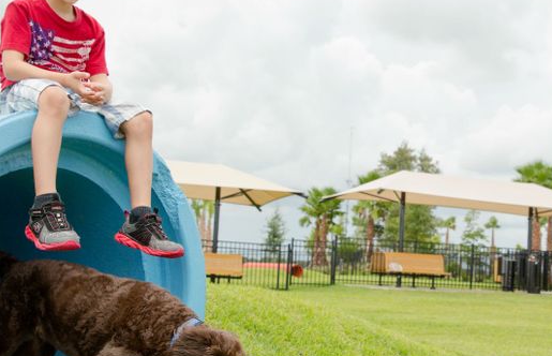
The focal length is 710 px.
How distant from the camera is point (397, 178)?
23.7 meters

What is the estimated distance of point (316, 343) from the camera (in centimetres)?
621

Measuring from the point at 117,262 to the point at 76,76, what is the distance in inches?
57.9

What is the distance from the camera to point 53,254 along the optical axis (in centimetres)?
532

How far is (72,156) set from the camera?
169 inches

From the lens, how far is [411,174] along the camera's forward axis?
977 inches

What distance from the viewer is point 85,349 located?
3.87 m

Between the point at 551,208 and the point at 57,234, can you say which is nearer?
the point at 57,234

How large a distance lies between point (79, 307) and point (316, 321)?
3.30 metres

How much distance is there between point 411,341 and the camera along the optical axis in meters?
7.26

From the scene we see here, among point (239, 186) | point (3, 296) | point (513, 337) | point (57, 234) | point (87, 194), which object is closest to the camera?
point (57, 234)

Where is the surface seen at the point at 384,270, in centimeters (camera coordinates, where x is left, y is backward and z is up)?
(-355, -2286, -304)

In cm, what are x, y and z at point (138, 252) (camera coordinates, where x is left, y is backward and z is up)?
(94, -492, -52)

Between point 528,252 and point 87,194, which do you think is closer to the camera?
point 87,194

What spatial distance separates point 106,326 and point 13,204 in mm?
1993

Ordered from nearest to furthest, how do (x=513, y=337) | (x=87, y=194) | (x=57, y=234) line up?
(x=57, y=234)
(x=87, y=194)
(x=513, y=337)

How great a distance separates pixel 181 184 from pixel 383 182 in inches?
278

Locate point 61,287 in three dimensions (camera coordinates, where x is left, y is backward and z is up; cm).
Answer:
(121, -408, -63)

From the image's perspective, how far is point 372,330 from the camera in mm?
7108

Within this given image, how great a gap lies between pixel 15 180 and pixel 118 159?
1110mm

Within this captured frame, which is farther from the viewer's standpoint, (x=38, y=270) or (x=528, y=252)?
(x=528, y=252)

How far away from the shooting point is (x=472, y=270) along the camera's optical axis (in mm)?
24897

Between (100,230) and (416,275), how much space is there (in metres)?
18.3
